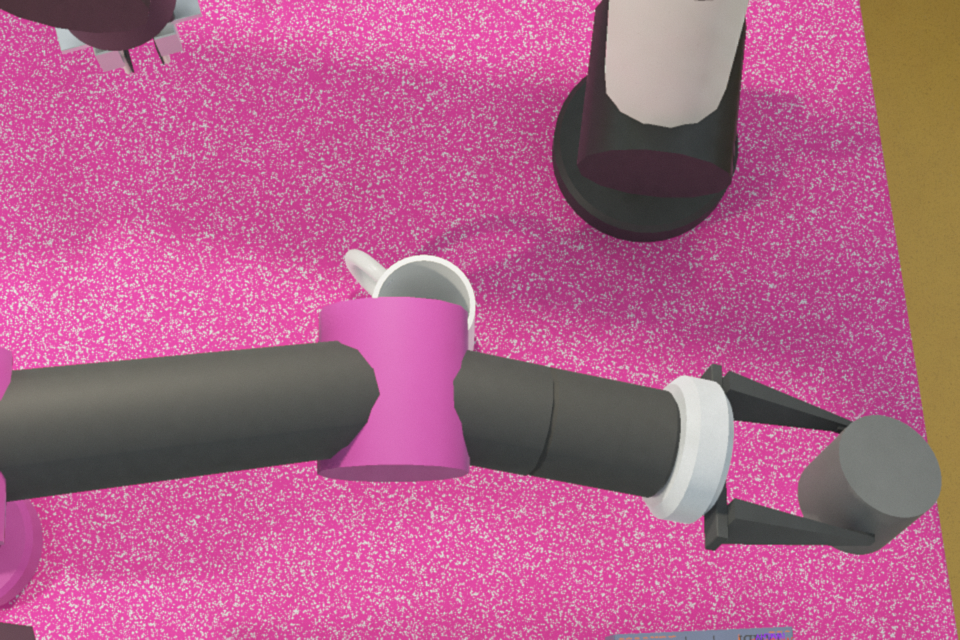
Which object has the greater depth, the cylinder at 871,481 or the point at 196,446? cylinder at 871,481
Which object has the greater depth, the point at 598,81 or the point at 300,379? point at 598,81
Which object has the greater depth, the point at 605,180 or the point at 637,445? point at 605,180
Which object has the greater depth, the point at 102,491 or the point at 826,422? point at 102,491
